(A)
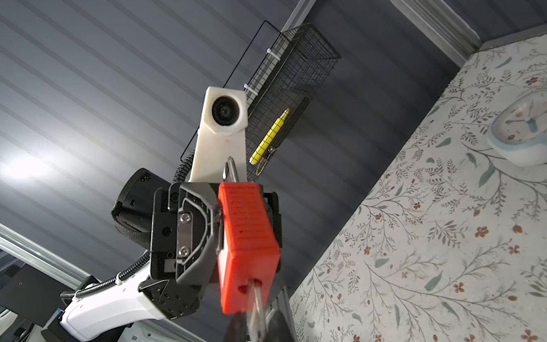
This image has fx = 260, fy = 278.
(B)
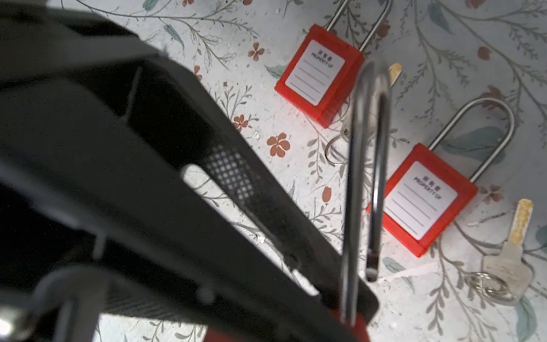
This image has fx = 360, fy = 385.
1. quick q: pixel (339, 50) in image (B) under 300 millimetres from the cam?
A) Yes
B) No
A
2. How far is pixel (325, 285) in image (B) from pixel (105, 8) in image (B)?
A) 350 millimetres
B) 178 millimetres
A
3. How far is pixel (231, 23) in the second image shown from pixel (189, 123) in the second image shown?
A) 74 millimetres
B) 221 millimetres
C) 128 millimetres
B
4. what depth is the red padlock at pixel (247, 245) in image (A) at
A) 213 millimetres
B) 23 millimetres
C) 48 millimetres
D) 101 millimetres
D
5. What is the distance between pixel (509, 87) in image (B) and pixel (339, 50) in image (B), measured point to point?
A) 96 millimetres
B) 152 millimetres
A
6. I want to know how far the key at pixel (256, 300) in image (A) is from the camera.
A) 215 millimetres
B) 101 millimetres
B
